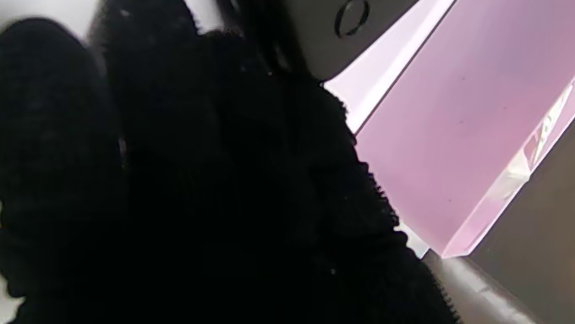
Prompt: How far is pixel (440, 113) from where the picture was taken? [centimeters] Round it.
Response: 19 cm

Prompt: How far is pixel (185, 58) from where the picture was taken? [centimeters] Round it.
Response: 10 cm

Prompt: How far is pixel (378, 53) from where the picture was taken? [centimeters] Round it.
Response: 18 cm

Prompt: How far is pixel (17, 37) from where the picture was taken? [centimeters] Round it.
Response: 8 cm

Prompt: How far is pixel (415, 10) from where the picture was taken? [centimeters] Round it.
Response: 18 cm

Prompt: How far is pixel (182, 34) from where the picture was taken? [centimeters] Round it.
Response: 10 cm

